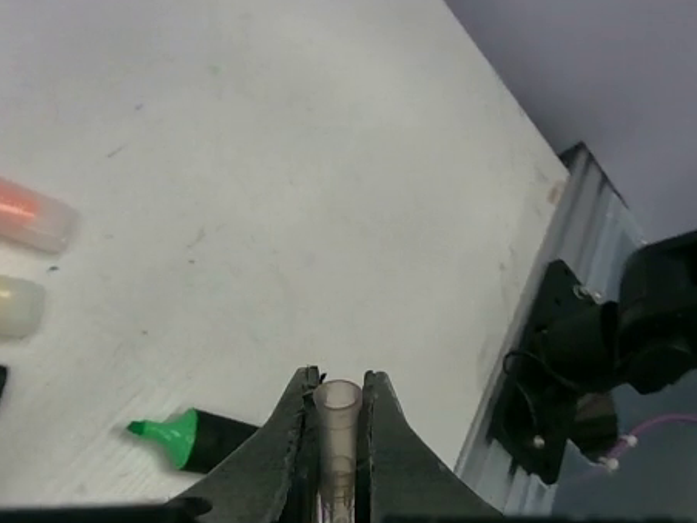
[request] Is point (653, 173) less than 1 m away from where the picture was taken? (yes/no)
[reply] Yes
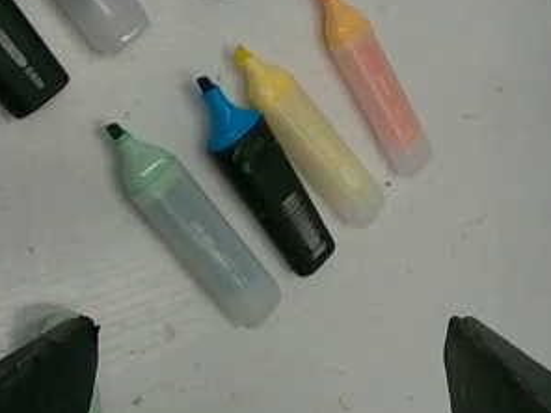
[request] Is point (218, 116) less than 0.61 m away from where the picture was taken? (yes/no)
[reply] Yes
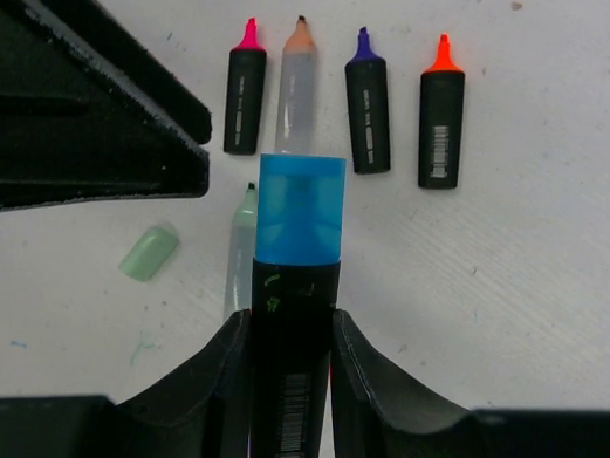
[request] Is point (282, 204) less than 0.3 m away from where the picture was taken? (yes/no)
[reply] Yes
